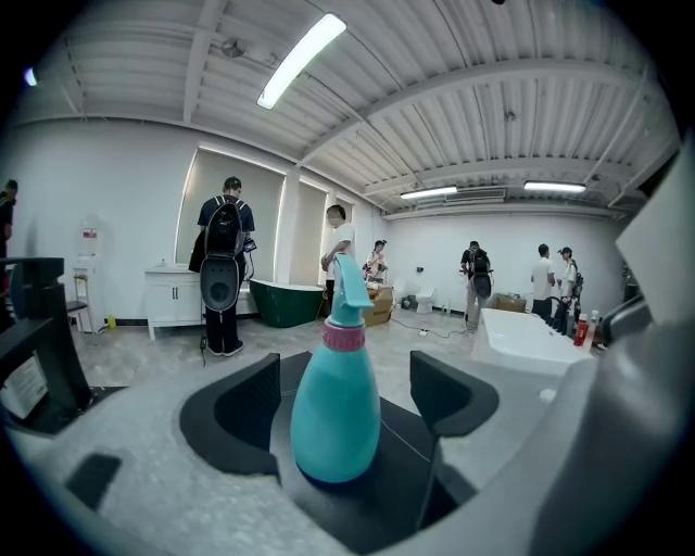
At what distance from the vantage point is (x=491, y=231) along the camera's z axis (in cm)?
309.2

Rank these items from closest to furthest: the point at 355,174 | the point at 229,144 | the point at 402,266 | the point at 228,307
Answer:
1. the point at 228,307
2. the point at 229,144
3. the point at 355,174
4. the point at 402,266

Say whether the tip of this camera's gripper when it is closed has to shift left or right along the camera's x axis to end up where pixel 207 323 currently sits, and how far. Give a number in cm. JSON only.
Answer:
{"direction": "left", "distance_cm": 136.2}

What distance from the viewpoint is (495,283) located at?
302.0 centimetres

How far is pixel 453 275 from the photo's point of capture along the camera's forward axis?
3705 millimetres

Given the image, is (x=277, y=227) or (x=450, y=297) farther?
(x=450, y=297)

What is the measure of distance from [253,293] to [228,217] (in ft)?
4.20

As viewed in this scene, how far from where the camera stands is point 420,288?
13.953ft

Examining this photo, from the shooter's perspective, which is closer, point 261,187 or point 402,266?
point 261,187

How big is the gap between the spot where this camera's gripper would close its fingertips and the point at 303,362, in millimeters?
231

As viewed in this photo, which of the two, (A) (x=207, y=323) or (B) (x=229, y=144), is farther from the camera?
(B) (x=229, y=144)

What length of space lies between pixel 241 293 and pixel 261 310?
41.2 centimetres

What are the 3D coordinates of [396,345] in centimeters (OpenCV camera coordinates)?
(63.1, 92.1, 195.1)

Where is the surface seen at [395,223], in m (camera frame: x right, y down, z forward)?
(1.483, -1.568, 4.807)

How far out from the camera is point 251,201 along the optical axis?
2.37m

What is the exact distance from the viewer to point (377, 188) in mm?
3543

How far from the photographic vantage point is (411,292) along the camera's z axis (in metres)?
4.38

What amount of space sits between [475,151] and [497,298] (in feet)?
8.94

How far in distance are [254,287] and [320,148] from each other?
232.8 centimetres

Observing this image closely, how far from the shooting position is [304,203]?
310.1cm

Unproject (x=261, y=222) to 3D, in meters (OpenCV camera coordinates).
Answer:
(-1.477, -0.891, 2.550)

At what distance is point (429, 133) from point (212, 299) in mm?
3283

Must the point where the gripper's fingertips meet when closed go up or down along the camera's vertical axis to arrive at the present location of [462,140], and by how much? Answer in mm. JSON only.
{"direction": "up", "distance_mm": 2045}

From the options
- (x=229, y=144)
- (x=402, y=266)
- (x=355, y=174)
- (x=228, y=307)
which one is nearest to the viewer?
(x=228, y=307)

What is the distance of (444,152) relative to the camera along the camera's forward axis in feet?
6.91

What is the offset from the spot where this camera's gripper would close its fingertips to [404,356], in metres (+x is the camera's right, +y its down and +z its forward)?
(0.633, 0.880, 1.566)

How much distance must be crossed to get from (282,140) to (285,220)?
140.3 cm
